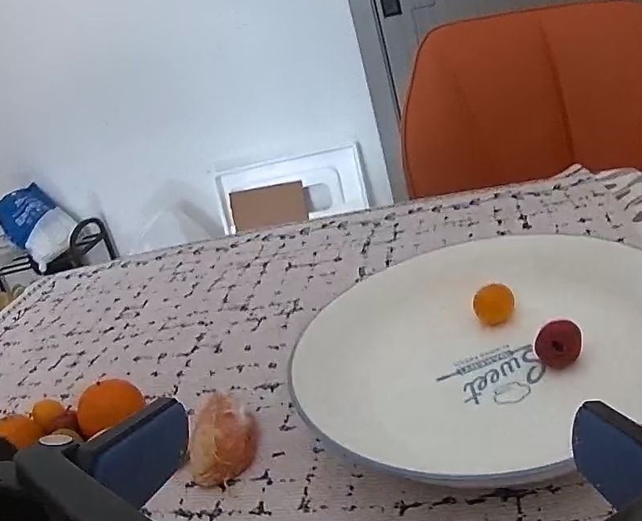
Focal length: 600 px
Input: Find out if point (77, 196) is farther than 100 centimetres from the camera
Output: yes
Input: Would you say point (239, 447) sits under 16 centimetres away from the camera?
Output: no
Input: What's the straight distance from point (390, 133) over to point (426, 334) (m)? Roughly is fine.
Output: 1.49 metres
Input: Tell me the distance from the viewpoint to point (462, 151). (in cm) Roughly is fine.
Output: 76 centimetres
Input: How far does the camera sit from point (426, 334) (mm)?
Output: 348 millimetres
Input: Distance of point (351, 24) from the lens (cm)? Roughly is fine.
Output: 166 centimetres
